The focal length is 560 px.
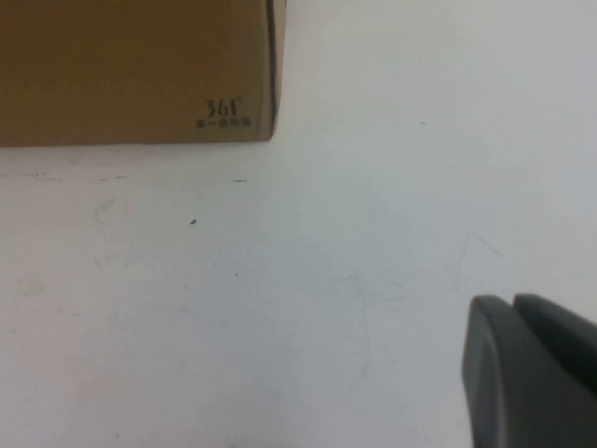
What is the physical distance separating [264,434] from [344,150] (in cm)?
21.9

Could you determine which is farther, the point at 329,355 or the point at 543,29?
the point at 543,29

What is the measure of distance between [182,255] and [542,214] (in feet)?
0.705

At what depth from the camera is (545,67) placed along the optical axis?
1.578 feet

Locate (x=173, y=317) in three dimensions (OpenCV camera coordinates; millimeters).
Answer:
(-60, 45, 286)

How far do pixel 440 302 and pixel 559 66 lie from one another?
0.302m

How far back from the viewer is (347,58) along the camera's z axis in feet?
1.658

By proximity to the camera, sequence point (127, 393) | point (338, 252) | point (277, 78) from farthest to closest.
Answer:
point (277, 78) > point (338, 252) > point (127, 393)

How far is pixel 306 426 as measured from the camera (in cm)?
23.9

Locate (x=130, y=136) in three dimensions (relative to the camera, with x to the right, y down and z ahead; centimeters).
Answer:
(-11.4, -6.6, 39.9)

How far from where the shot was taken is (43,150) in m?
0.402

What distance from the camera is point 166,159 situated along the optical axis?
0.392 m

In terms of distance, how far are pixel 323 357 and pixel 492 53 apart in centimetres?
36.2

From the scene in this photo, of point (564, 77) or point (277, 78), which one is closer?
point (277, 78)

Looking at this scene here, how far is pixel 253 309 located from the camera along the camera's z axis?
0.289m

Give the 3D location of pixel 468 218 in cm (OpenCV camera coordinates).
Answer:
(10.7, -0.7, 33.8)

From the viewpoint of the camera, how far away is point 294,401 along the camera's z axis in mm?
248

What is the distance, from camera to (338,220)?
33.9 centimetres

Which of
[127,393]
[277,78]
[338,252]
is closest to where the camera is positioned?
[127,393]

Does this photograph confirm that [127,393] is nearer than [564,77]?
Yes

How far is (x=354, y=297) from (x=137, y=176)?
175 mm

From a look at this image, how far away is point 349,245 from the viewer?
32.3 centimetres

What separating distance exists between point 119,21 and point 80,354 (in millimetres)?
196
